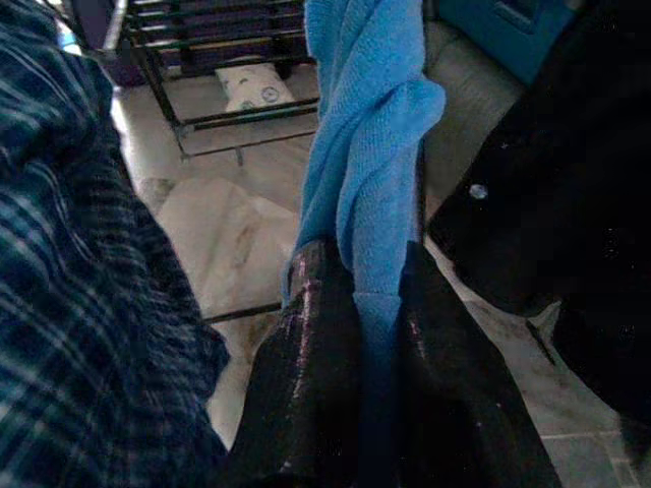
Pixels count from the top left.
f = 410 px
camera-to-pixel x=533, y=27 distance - 657 mm
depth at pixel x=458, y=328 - 63 mm
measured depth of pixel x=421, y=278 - 70 mm
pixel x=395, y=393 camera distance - 66 mm
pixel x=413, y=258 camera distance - 74 mm
